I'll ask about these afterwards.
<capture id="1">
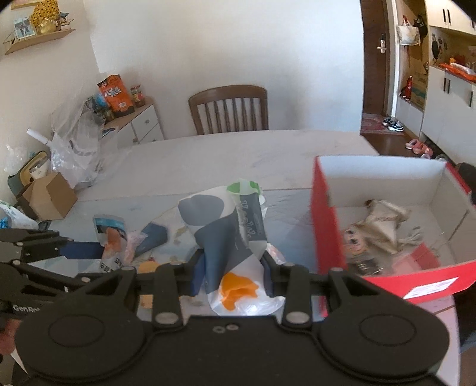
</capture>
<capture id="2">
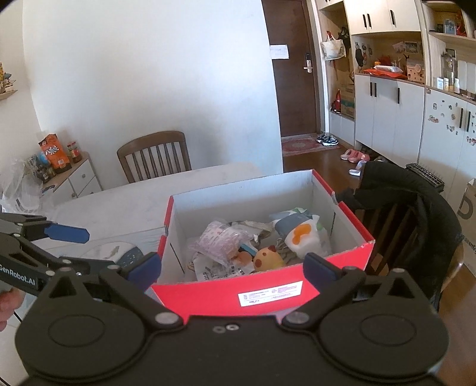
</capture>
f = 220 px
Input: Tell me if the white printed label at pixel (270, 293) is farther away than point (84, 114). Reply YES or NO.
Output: NO
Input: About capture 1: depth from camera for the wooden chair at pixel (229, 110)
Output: 1250mm
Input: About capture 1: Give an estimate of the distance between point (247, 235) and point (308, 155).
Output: 448mm
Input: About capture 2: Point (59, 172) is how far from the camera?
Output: 1066mm
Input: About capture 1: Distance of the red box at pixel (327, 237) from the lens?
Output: 244mm
